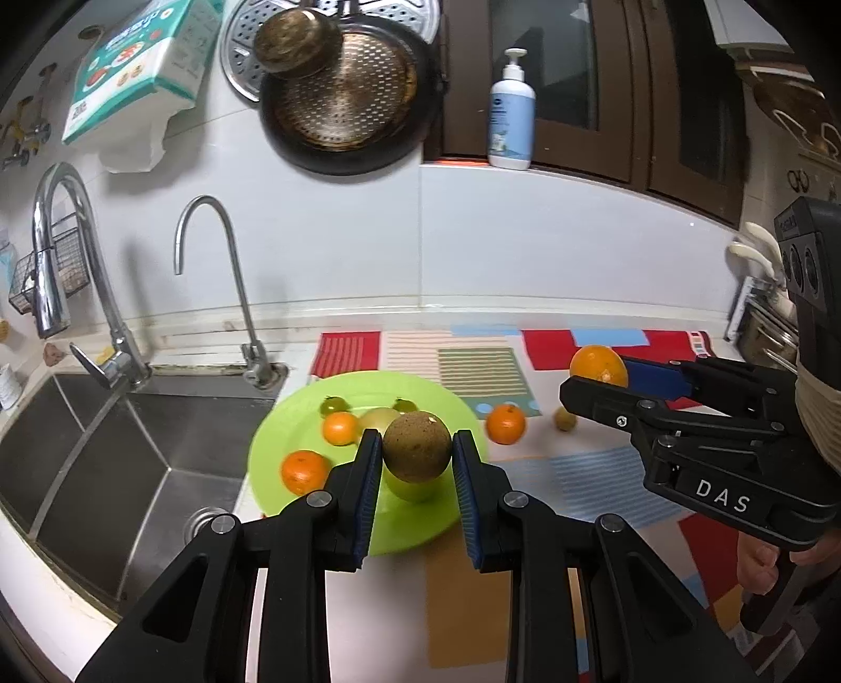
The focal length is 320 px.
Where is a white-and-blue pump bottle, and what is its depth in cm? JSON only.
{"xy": [511, 118], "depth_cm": 32.5}
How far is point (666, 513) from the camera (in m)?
0.212
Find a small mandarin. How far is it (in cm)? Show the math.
Pixel: (506, 423)
Endpoints: (505, 403), (505, 445)
Apparent size = 445 - 403 = 42 px
Real size ≈ 4.1 cm
Depth = focal length * real size / apparent size = 320 * 4.1 / 42 = 31.2 cm
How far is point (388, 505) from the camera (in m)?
0.245
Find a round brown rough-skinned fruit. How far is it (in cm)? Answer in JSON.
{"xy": [417, 447], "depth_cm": 11.3}
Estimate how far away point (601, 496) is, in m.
0.242
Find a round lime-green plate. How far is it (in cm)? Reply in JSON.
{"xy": [274, 447], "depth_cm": 28.0}
